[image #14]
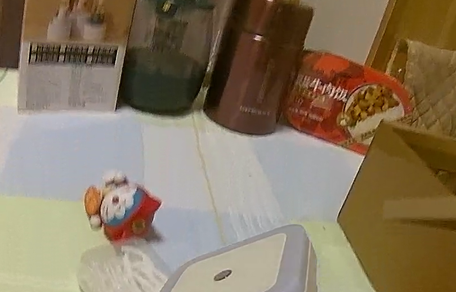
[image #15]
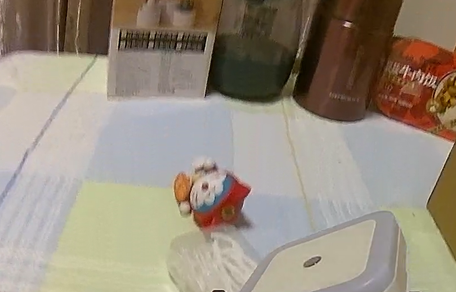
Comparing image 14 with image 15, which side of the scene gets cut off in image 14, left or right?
Left.
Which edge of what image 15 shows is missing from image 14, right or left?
Left.
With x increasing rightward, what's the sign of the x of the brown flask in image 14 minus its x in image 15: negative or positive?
Negative.
